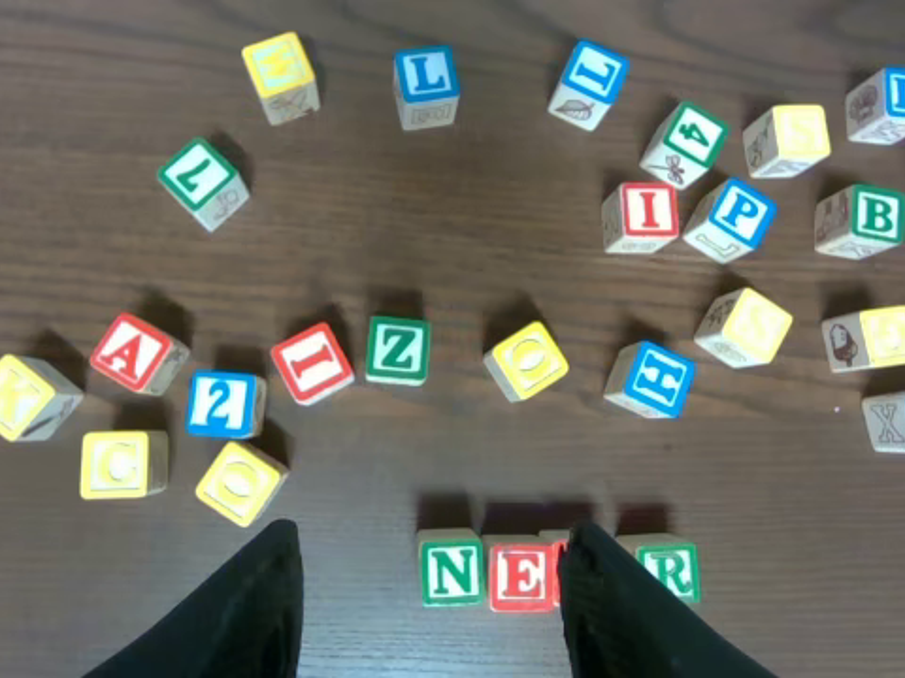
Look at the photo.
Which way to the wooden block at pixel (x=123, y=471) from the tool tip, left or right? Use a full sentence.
With the gripper as reference, the wooden block at pixel (x=123, y=471) sits to the left.
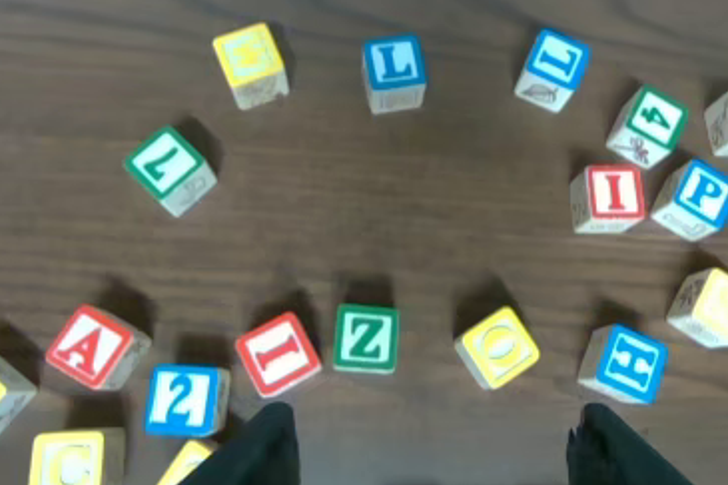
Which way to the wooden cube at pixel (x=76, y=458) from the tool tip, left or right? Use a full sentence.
With the gripper as reference, the wooden cube at pixel (x=76, y=458) sits to the left.
